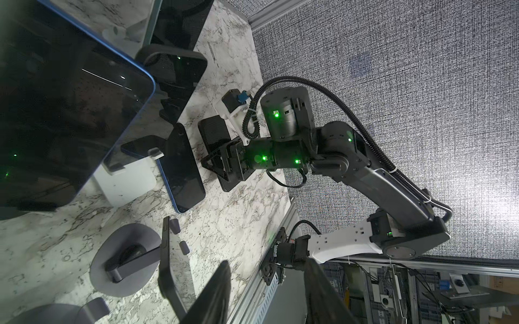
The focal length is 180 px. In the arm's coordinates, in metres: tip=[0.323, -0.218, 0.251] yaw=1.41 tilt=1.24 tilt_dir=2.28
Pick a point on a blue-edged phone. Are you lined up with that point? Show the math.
Blue-edged phone: pixel (76, 89)
Spot straight below the gripper: (69, 254)
Error right in the image ≈ -0.066 m, after correcting for the viewing angle (in raw pixels, the point is right of the landing spot)
Error up in the image ≈ 0.097 m
Image right, in the arm's axes = (cos(yaw), sin(yaw)) = (cos(1.41), sin(1.41)) = (0.160, 0.987)
Image up, in the arm's axes = (-sin(yaw), cos(yaw)) = (-0.987, 0.160)
Move = error right · image right + error up · image up = -0.066 · (0.160, 0.987) + 0.097 · (-0.987, 0.160) = (-0.106, -0.050) m
Target = tip + move = (0.323, -0.218) + (-0.106, -0.050) = (0.217, -0.268) m
Distance to move = √((-0.106)² + (-0.050)²) = 0.117 m
Lined up (within 0.02 m)? 0.117 ≥ 0.02, so no
